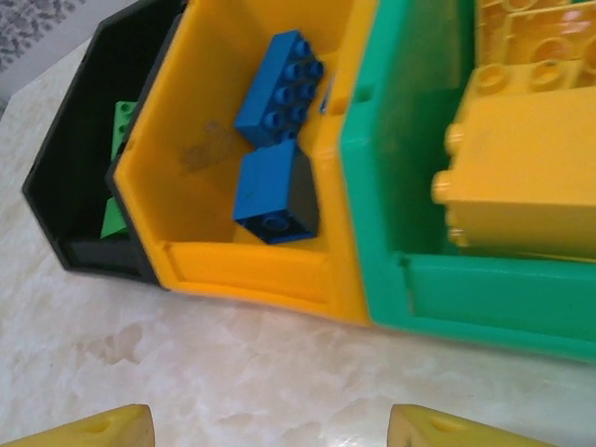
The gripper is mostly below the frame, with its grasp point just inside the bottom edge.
To point the jaws dead-on at the blue brick located at x=282, y=92, how much should they move horizontally and vertically in the gripper's frame? (Unit: cm) Use signs: + is right and up.

0.8, 5.6

Find how much the orange-yellow bin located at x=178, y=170 is above or below the end effector axis, per the wrist camera. (Unit: cm) Count up as positive.

2.1

My fingers vs the orange-yellow bin: how far apart, left to right? (Unit: cm) Use signs: + is right.

-4.6

How far forward, along the gripper's axis, is the orange-yellow bin from the tips of the jaws? (Unit: cm)

14.9

how far in front of the tool tip is the blue brick located at x=282, y=92, along the approach
(Unit: cm)

18.1

